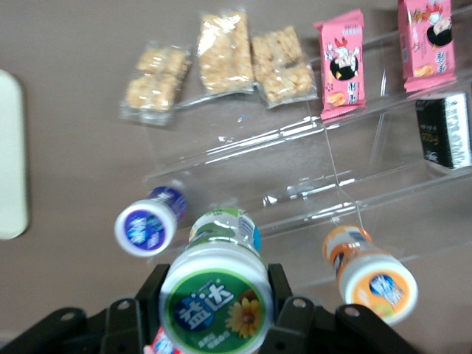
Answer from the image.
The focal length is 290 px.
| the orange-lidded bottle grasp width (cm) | 5.2 |
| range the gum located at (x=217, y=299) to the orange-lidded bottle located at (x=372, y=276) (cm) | 14.3 |
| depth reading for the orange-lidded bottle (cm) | 21.5 |
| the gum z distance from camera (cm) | 12.8 |
